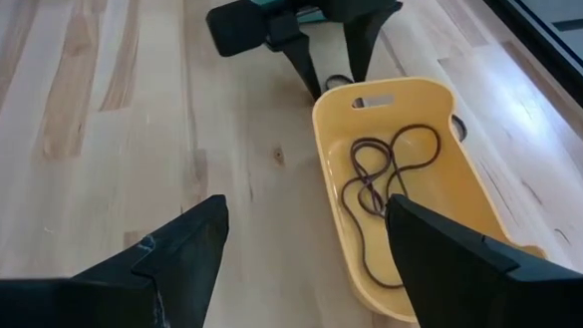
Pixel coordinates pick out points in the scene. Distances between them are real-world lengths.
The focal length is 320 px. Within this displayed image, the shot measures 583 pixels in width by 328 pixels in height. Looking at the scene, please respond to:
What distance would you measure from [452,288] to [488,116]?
0.877 ft

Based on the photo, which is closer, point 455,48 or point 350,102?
point 350,102

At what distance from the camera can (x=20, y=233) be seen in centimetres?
24.0

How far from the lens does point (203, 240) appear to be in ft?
0.27

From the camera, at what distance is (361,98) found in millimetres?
248

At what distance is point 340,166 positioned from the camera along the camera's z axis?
10.33 inches

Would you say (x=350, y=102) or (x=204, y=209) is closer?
(x=204, y=209)

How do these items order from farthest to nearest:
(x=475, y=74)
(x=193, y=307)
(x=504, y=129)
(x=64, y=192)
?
(x=475, y=74), (x=504, y=129), (x=64, y=192), (x=193, y=307)

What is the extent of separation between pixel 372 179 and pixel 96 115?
10.20 inches

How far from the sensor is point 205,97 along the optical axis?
0.31m

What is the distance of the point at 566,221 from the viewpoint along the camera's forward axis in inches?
9.47

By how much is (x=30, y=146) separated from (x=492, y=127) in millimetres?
411

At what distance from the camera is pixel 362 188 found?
0.24 metres

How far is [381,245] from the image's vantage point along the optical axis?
0.755 feet

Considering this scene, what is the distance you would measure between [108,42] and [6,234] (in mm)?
224

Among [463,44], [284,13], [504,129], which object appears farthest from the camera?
[463,44]

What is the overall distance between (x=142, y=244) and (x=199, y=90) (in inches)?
10.50

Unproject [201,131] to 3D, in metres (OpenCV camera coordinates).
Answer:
(-0.081, -0.030, 0.288)

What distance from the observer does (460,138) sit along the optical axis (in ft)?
0.92

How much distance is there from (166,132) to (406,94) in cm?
20.4

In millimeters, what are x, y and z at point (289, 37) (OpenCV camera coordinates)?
(-2, -95, 241)

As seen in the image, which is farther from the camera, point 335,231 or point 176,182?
point 176,182

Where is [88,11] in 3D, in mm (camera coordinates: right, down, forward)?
(-253, -189, 387)
